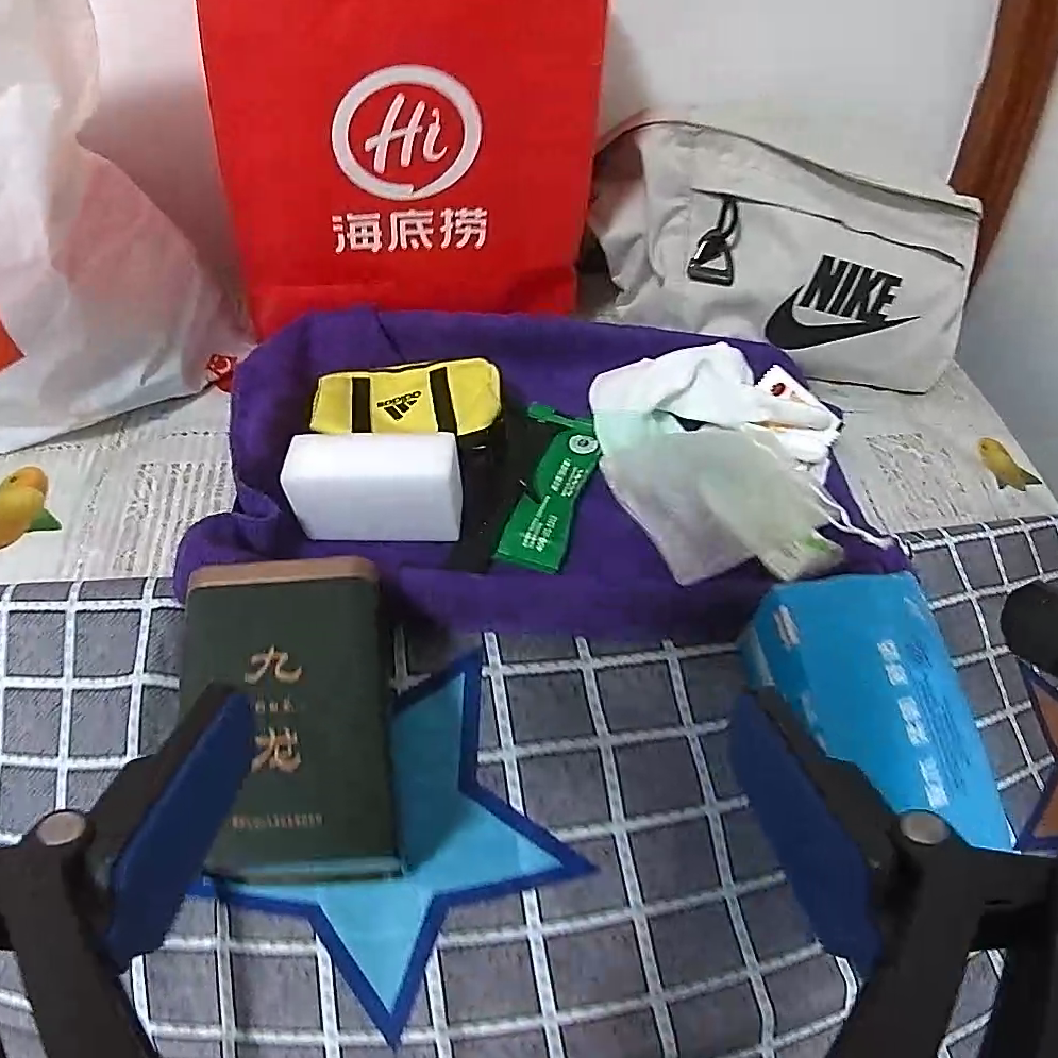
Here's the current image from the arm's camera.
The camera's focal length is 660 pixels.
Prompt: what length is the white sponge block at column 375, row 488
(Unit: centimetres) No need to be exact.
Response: It's about 8 centimetres long.

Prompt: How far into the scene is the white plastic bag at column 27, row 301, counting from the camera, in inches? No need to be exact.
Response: 10 inches.

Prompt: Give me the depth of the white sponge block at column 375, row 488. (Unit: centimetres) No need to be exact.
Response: Close to 30 centimetres.

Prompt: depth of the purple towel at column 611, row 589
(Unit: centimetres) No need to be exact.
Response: The camera is 28 centimetres from the purple towel at column 611, row 589.

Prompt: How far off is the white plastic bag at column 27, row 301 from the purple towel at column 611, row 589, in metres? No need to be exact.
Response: Roughly 0.33 metres.

